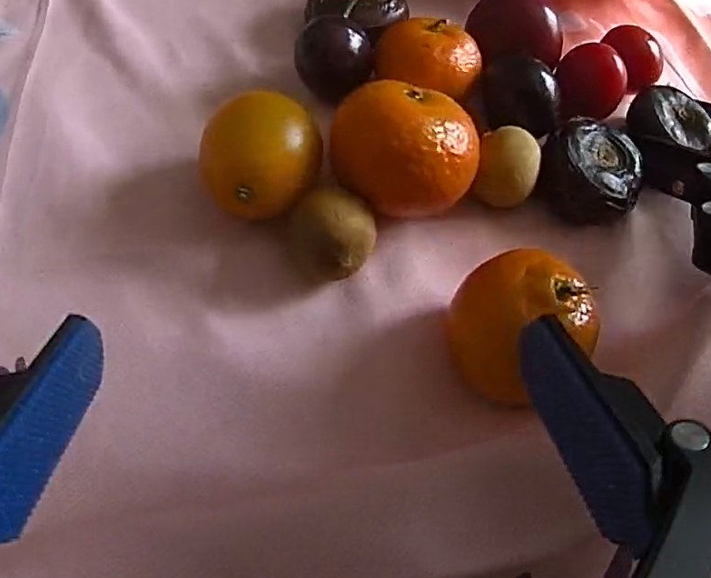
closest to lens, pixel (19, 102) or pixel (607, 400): pixel (607, 400)
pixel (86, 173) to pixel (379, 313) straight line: 4.0 in
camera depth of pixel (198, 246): 6.3 in
